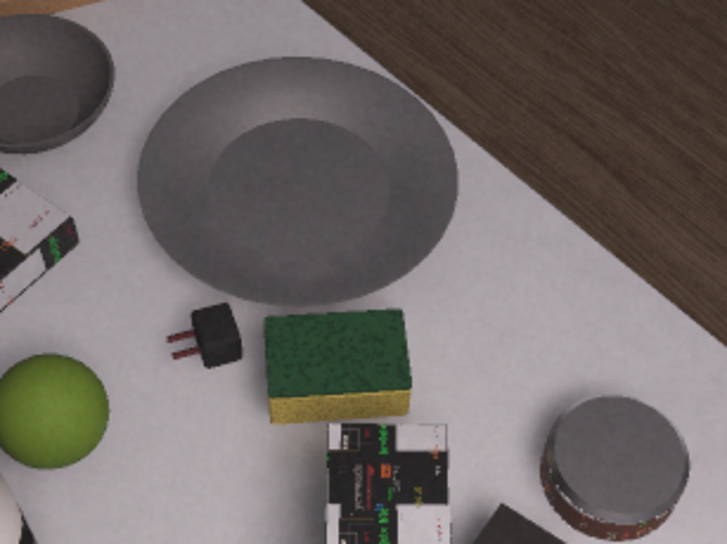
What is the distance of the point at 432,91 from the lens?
2.042 m

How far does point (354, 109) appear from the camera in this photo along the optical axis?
90.8 cm

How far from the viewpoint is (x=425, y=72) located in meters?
2.065

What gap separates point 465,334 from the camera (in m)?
0.814

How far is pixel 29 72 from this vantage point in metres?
0.922

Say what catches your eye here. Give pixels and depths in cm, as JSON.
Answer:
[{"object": "sponge", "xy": [337, 365], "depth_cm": 75.3}, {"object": "can", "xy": [614, 467], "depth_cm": 72.4}]

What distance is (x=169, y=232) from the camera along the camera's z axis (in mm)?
833

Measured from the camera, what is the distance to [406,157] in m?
0.884

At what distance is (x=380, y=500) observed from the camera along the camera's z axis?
2.137 ft
